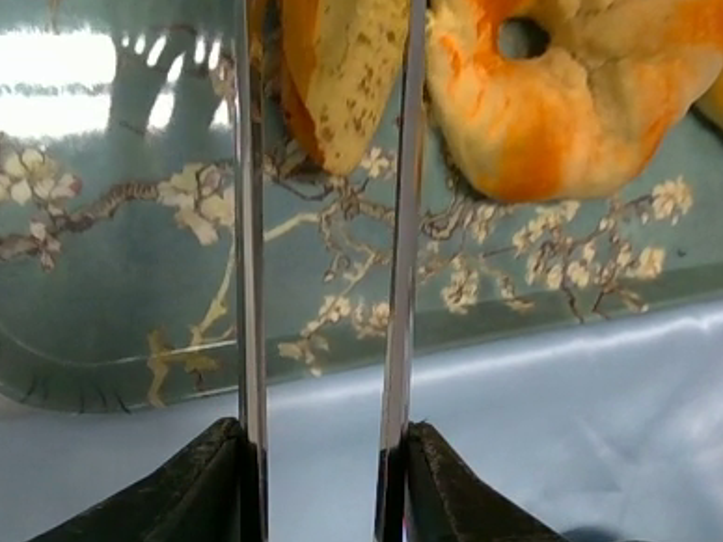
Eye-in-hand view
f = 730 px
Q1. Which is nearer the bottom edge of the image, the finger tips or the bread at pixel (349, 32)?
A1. the finger tips

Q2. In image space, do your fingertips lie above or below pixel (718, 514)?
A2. above

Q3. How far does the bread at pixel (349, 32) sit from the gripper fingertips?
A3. approximately 4.6 in

